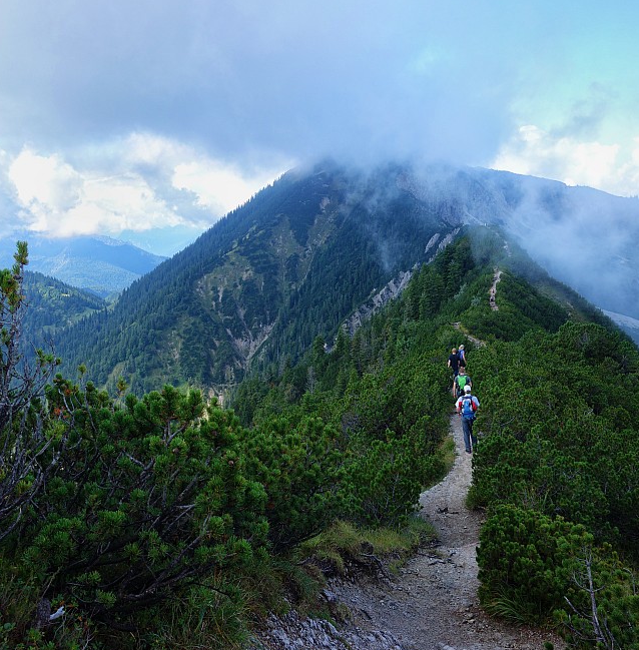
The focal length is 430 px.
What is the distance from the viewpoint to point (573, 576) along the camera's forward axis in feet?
17.4

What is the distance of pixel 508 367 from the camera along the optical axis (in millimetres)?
20364

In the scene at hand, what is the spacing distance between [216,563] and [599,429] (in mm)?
13450

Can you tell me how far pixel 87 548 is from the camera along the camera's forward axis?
3.54 m

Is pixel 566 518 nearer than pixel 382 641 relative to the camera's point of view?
No

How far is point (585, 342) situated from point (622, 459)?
16.7 meters

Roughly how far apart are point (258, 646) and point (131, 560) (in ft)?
5.13

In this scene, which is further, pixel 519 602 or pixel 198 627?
pixel 519 602

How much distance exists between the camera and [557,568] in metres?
5.90

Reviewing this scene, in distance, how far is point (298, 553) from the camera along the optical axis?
6.39 m

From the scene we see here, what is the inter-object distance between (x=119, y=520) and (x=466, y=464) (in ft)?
45.6

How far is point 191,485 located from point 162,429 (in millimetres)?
792

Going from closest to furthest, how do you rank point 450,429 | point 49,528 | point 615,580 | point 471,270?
point 49,528 < point 615,580 < point 450,429 < point 471,270

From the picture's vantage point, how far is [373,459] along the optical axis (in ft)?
35.3

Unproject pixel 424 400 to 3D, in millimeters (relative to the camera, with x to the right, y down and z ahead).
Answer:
(4331, 3119, 17804)

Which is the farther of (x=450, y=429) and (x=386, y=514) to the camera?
(x=450, y=429)

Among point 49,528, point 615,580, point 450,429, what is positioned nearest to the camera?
point 49,528

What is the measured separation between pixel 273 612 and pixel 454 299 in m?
49.2

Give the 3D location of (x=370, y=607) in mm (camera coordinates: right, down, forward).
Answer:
(793, 4426, 6740)

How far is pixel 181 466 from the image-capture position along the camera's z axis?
153 inches

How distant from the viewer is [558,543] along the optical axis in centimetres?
601

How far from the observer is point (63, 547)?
3264 mm

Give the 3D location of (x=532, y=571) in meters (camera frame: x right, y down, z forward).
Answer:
(3.13, 3.63, 6.35)
